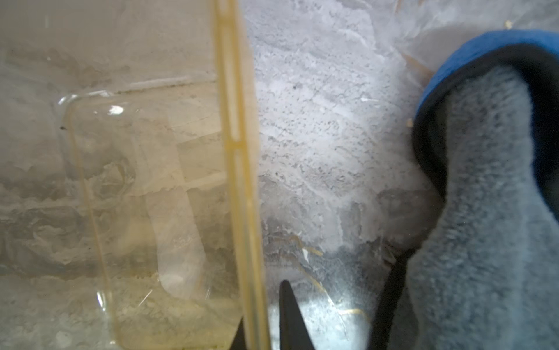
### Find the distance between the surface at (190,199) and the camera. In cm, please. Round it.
around 11 cm

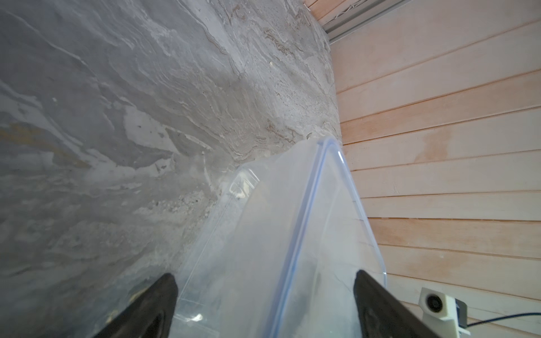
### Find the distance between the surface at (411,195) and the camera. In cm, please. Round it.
around 44 cm

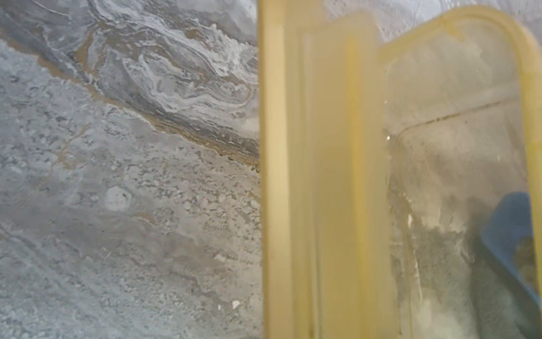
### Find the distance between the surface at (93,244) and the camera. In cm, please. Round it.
around 16 cm

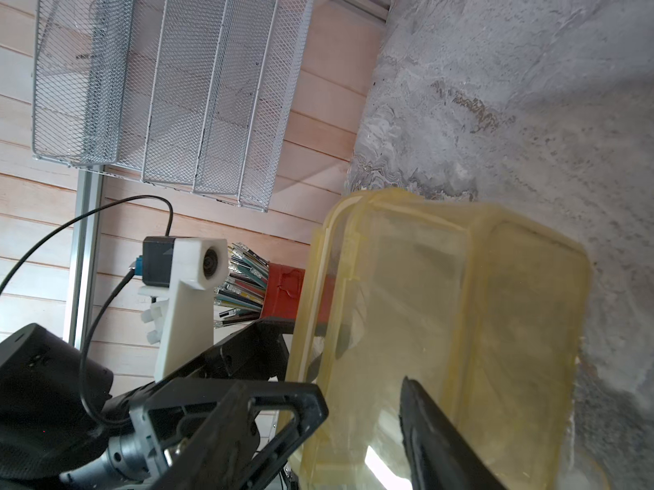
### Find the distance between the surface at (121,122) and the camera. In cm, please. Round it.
around 44 cm

